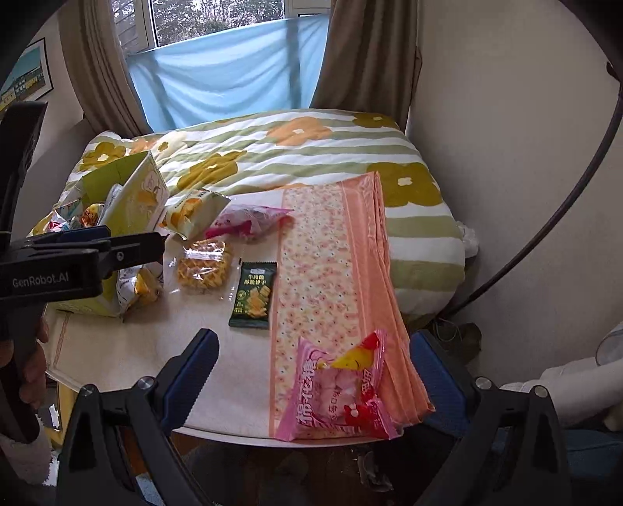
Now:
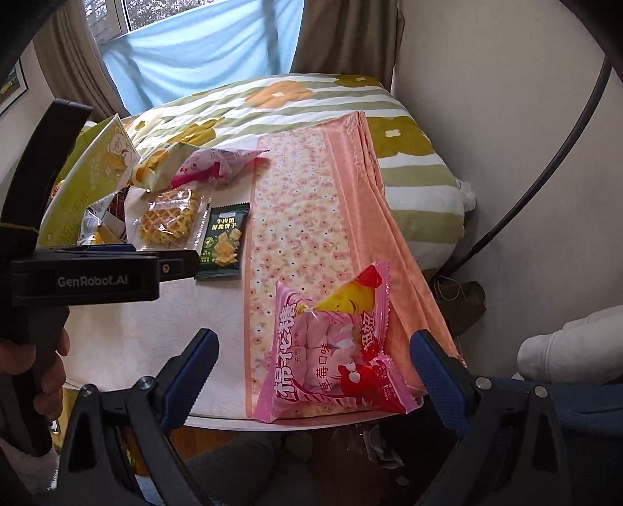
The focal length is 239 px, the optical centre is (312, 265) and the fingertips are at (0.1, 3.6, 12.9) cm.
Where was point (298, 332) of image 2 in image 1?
[316, 378]
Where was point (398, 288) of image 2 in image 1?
[391, 351]
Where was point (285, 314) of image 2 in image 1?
[307, 366]
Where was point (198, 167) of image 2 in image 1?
[231, 223]
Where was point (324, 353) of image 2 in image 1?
[335, 396]
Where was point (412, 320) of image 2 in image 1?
[399, 376]
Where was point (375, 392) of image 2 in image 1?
[368, 424]
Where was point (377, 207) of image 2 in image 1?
[382, 284]
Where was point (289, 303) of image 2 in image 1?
[311, 358]
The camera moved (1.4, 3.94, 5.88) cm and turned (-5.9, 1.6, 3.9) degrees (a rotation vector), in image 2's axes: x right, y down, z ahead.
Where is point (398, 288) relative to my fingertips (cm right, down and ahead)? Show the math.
In image 1: (391, 351)
Lens distortion: too large to triangulate
Estimated depth ≈ 16.3 cm
Right of the camera ≈ 6.2 cm
Down from the camera ≈ 1.7 cm
Offset = (right, down, depth) - fingertips = (6.2, 1.7, 16.3) - (0.1, 3.6, 12.9) = (6.1, -1.9, 3.4) cm
Between the fingers? no
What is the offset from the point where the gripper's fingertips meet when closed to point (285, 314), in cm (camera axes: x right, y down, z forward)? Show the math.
In image 1: (307, 366)
Lens distortion: too large to triangulate
Estimated depth ≈ 16.2 cm
Right of the camera = (x - centre x) * depth / focal length = (285 - 312) * 16.2 / 239 = -1.8 cm
Down from the camera = (y - centre y) * depth / focal length = (314 - 265) * 16.2 / 239 = 3.3 cm
Offset = (right, down, depth) - fingertips = (-1.8, 3.3, 16.2) - (0.1, 3.6, 12.9) = (-1.9, -0.3, 3.3) cm
Between the fingers? no
